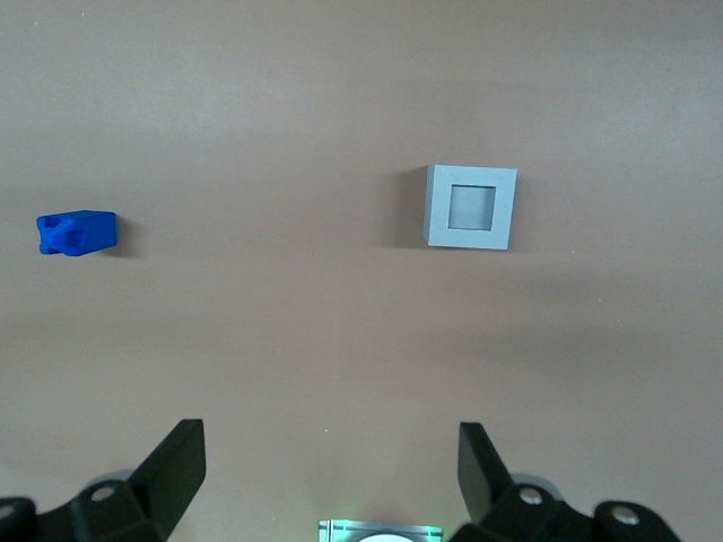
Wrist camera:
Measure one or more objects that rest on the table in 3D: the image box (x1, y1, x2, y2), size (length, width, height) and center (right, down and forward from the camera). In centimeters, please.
blue plastic block: [36, 210, 117, 256]; [5.1, 5.1, 8.8]; [-34.9, -5.0, 54.5] cm

